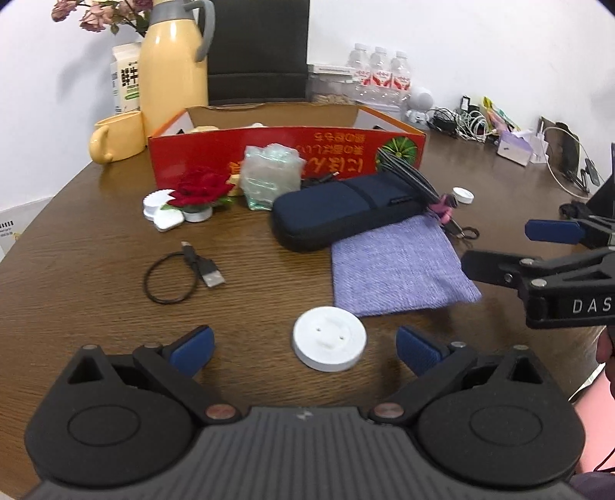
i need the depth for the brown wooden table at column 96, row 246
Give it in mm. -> 218 mm.
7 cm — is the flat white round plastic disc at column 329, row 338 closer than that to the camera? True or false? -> False.
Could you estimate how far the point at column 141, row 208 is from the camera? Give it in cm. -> 27.5 cm.
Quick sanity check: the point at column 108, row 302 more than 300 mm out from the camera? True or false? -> False.
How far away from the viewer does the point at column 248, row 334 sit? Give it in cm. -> 16.1 cm.
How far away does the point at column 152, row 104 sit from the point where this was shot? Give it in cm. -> 41.4 cm.
